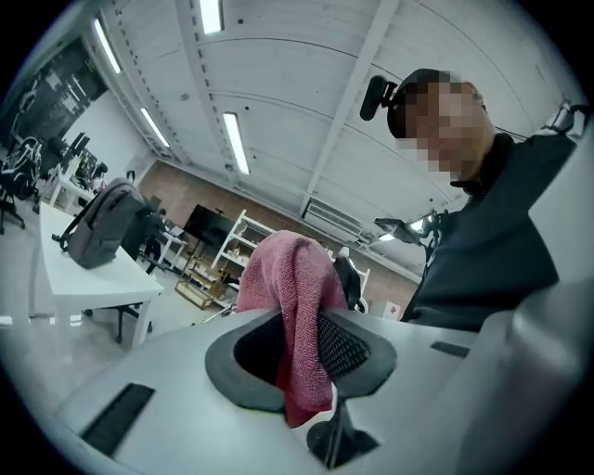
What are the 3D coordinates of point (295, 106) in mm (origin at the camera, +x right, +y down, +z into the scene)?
(-31, -1572, 1333)

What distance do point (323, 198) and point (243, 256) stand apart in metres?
2.048

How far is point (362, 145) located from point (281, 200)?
255.4 cm

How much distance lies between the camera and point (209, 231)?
2895 millimetres

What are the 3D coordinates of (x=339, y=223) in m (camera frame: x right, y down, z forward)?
(0.915, -0.291, 3.045)

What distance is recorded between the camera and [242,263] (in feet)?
8.629

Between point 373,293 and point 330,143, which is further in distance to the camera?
point 373,293

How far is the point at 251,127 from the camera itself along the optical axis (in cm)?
187.3

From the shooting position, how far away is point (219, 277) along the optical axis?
2288mm

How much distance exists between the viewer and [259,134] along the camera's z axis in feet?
6.402

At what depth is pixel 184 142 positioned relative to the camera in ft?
9.085

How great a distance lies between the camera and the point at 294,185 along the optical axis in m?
2.780

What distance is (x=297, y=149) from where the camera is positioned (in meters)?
2.003

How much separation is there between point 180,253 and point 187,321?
6.969 feet

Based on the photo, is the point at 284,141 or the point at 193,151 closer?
the point at 284,141

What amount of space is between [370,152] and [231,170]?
8.175 ft

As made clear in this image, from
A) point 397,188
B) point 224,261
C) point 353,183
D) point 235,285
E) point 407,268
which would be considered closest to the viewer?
point 397,188

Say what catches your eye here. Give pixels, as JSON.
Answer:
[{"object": "backpack", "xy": [103, 222]}, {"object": "red cloth", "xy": [292, 278]}]
